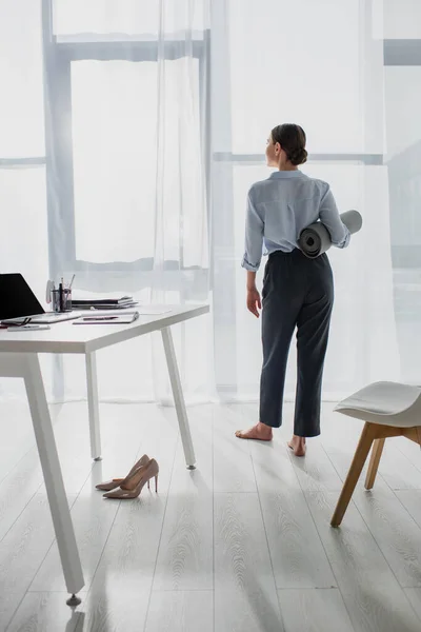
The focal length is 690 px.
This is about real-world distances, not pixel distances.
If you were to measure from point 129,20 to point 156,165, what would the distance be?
0.79 metres

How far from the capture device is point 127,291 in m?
3.82

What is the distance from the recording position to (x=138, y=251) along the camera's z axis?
3.79 m

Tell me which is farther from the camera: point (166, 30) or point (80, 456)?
point (166, 30)

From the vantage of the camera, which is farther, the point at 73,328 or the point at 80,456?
the point at 80,456

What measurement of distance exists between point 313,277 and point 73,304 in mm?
965

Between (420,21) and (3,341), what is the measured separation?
3.12 meters

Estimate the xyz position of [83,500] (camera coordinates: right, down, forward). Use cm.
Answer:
(-43, 63, 234)

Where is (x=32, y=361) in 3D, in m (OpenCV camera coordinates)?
(-0.42, 0.11, 1.62)

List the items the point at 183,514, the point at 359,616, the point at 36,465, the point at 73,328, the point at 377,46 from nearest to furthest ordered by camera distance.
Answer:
the point at 359,616 → the point at 73,328 → the point at 183,514 → the point at 36,465 → the point at 377,46

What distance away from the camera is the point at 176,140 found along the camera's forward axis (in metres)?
3.68

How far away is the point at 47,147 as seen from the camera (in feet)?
12.3

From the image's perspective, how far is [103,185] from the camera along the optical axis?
12.4 feet

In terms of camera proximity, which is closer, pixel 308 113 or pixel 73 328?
pixel 73 328

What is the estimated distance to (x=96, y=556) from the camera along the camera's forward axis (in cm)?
189

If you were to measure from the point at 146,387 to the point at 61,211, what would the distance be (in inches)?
43.0

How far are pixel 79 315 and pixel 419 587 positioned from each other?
129cm

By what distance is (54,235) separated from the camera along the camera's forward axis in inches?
150

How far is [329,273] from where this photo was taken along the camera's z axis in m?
2.85

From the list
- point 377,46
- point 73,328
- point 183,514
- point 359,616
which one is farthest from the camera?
point 377,46

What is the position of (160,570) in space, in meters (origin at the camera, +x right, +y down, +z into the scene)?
(-0.13, 0.67, 1.80)

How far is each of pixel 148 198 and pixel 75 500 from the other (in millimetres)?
1919

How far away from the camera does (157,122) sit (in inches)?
144
